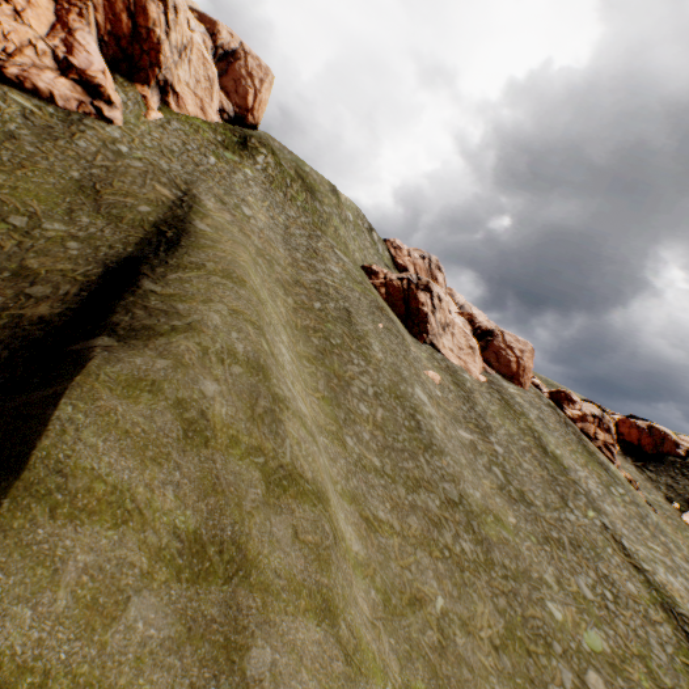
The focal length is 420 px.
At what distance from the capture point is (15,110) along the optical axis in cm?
2765

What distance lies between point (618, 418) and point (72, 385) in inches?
2873

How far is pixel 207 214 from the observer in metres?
29.6

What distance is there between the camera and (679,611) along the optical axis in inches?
1120

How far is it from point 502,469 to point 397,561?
16708 millimetres

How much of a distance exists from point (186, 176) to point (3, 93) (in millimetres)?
12123

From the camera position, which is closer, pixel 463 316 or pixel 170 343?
pixel 170 343

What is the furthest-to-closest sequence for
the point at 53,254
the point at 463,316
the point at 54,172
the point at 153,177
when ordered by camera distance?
the point at 463,316
the point at 153,177
the point at 54,172
the point at 53,254

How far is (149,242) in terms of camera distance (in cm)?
2288

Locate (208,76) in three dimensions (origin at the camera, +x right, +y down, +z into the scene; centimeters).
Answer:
(-1502, -2984, 4517)

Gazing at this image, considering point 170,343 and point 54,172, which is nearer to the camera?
point 170,343

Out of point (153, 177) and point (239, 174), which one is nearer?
point (153, 177)

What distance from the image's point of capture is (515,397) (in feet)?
152

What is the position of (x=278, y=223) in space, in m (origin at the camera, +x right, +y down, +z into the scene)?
(-6.59, -12.25, 41.53)

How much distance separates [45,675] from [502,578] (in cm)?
2121

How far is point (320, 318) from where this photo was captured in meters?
31.9

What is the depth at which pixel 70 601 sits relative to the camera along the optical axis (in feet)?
28.7

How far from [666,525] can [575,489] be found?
1580 centimetres

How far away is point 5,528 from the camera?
8684 mm

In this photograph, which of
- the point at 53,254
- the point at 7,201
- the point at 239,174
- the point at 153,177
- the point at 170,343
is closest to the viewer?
the point at 170,343

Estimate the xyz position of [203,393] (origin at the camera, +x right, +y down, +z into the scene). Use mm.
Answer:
(-4656, 1584, 14198)

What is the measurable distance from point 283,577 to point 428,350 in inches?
1327

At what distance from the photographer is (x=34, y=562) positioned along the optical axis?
8.71 meters
